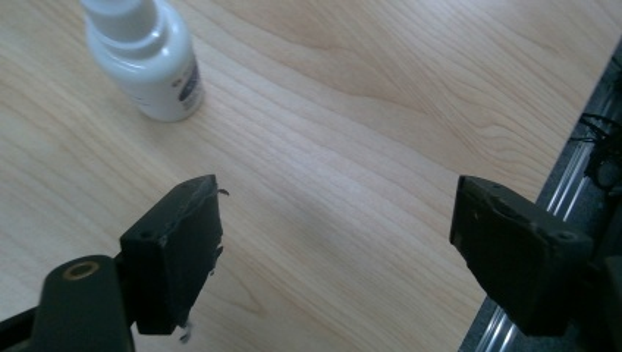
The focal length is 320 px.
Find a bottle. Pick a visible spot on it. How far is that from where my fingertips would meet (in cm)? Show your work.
Where the fingertips would meet: pixel (335, 200), depth ≈ 11.2 cm
Bottle: pixel (150, 62), depth ≈ 9.6 cm
Forward = object depth - fingertip depth = 9.6 - 11.2 = -1.6 cm
Right of the fingertips ≈ -5.7 cm
Down from the fingertips ≈ -4.3 cm
Distance = √(forward² + right² + down²) = √((-1.6)² + (-5.7)² + (-4.3)²) = 7.3 cm
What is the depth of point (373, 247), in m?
0.163
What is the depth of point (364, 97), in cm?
16.8
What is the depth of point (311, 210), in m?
0.157
